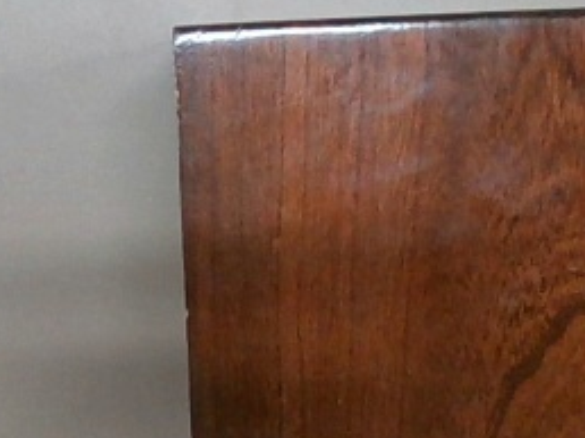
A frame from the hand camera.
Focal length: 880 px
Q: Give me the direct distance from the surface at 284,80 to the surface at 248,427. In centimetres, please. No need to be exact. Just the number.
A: 14
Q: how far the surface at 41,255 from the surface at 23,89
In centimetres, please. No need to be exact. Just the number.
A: 10
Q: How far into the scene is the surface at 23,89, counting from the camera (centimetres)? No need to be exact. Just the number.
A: 52
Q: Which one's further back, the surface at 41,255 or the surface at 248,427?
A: surface at 41,255
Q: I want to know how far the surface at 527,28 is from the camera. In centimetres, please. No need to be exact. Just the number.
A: 34
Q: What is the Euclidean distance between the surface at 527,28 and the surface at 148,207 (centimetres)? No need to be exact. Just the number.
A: 28
